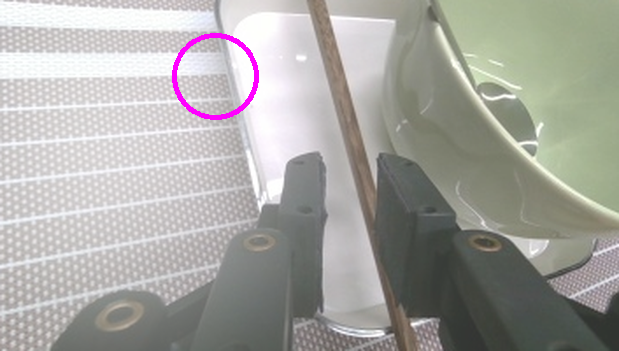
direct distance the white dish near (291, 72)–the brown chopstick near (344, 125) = 50 mm
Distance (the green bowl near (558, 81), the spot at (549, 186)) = 109 mm
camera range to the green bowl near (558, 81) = 173 mm
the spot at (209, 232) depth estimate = 127 mm
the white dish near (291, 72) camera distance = 164 mm
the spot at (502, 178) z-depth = 101 mm
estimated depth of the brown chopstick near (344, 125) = 127 mm
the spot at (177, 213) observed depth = 126 mm
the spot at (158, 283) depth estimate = 115 mm
